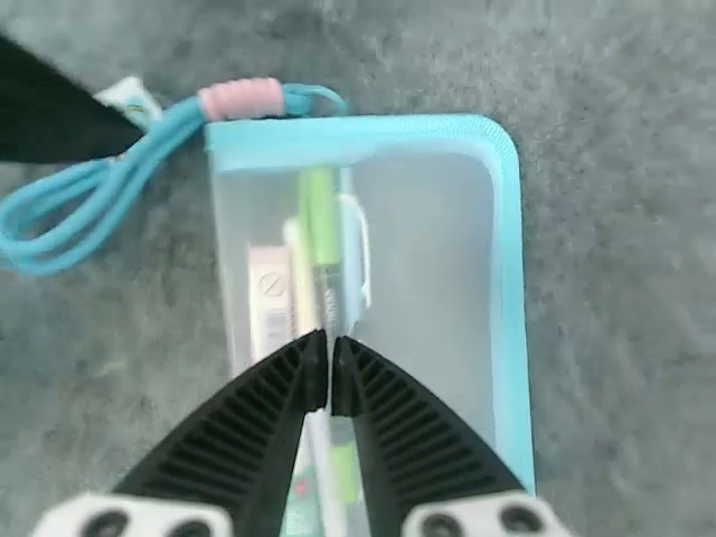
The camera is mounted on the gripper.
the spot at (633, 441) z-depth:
0.242m
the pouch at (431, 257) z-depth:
0.227m
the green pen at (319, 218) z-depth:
0.198m
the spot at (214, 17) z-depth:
0.210m
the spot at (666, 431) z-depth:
0.244m
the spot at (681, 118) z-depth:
0.236m
